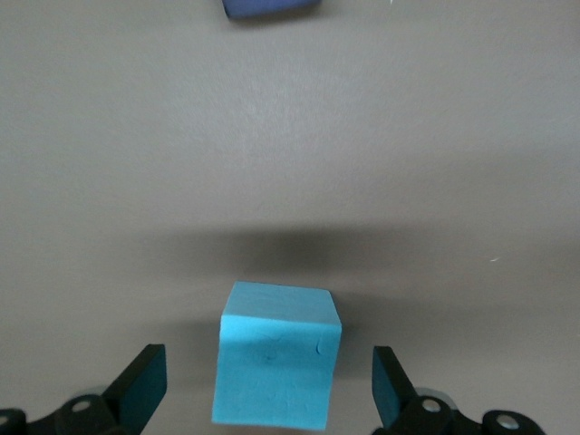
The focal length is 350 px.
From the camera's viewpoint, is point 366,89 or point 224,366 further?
point 366,89

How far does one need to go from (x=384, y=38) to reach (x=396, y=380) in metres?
0.191

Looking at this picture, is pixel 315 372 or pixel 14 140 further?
pixel 14 140

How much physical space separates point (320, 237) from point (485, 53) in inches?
6.06

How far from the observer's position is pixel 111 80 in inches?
8.23

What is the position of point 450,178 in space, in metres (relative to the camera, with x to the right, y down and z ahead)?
(0.102, -0.027, 0.225)

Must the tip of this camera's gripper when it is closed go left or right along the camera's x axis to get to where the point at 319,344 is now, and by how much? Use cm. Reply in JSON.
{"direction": "right", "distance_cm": 2.4}

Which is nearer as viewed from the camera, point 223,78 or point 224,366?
point 224,366

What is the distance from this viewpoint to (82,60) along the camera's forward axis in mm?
207

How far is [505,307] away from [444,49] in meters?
0.175

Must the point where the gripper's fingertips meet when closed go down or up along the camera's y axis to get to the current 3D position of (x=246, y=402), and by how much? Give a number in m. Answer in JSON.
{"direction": "down", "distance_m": 0.030}

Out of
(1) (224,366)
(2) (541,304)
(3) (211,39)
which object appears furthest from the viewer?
(2) (541,304)

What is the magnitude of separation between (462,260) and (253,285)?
0.139 m

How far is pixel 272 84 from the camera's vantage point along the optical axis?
0.213 m

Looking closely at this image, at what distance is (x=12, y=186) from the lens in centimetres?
21.5

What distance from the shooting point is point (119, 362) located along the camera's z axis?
232 millimetres

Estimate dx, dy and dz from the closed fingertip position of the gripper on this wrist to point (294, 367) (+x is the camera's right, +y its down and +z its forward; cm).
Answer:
(1.1, 1.2, 1.3)

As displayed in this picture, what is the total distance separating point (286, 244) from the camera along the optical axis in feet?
0.744

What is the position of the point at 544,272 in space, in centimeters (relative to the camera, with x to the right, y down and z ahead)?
(17.1, 3.5, 23.6)

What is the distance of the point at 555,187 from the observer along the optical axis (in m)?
0.229

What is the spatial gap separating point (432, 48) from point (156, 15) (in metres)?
0.168

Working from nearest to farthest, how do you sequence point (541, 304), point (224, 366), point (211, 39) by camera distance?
point (224, 366), point (211, 39), point (541, 304)

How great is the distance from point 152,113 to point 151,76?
0.071ft

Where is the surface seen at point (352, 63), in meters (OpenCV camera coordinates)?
(0.036, -0.096, 0.214)

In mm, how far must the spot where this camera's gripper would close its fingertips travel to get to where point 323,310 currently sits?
43

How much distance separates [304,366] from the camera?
0.177 metres

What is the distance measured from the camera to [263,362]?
6.92 inches
